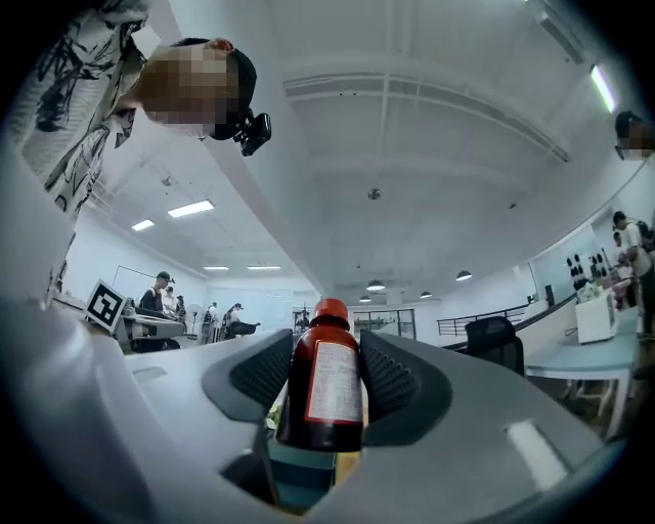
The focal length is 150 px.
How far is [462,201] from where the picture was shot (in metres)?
2.750

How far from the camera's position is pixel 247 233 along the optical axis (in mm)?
4188

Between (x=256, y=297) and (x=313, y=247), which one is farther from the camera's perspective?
(x=256, y=297)

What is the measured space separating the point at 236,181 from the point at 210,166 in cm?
211.3

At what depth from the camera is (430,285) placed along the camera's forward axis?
6073 millimetres

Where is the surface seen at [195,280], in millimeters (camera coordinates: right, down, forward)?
(-5492, 986, 5257)

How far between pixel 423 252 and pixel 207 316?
839.7 cm

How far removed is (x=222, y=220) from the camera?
357.2 centimetres

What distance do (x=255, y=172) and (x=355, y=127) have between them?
1.653 meters

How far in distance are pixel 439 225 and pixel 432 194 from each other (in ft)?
4.088

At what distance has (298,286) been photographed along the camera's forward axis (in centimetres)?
574.6

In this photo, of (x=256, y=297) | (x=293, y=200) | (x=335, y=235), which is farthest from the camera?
(x=256, y=297)

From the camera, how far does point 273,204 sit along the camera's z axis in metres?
1.368

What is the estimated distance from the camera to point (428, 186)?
2580 mm

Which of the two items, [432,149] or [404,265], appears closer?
[432,149]

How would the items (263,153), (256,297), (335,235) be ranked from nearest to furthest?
(263,153)
(335,235)
(256,297)

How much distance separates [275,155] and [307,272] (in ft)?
7.088

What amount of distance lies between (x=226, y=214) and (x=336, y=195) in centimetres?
271.7

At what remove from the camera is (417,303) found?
21.229ft

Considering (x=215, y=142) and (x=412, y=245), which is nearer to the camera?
(x=215, y=142)

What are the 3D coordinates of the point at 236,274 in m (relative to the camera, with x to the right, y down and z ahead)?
(-3.878, 0.747, 6.021)

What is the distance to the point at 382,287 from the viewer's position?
417.1 centimetres

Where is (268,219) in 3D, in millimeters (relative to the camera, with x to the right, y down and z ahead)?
(-601, -384, 1490)
